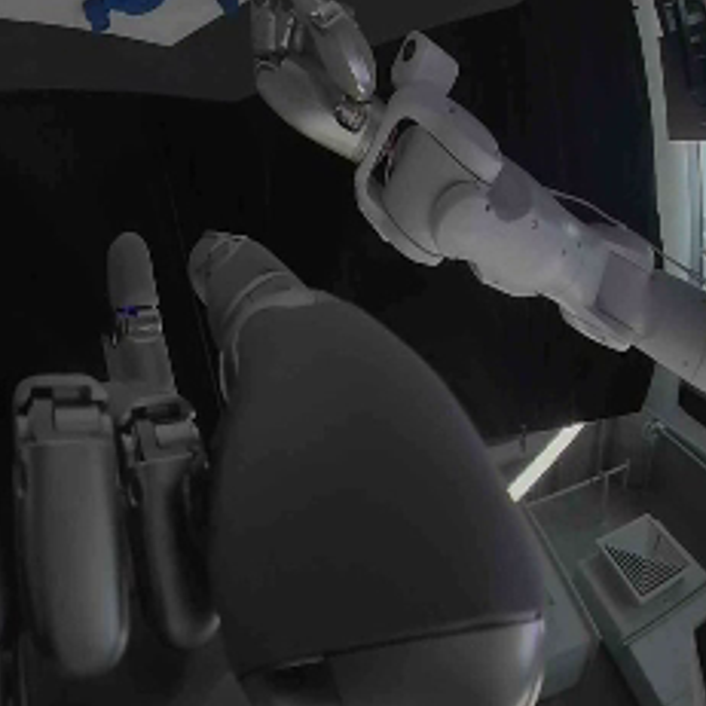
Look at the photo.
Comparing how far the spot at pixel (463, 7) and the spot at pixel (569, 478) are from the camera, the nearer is the spot at pixel (463, 7).
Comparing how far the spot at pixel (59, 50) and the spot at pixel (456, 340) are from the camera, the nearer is the spot at pixel (59, 50).
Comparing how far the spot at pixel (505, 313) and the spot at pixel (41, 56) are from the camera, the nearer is the spot at pixel (41, 56).
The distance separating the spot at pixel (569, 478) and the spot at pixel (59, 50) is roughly 3.45 m.
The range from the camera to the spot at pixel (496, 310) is 1.29 m.
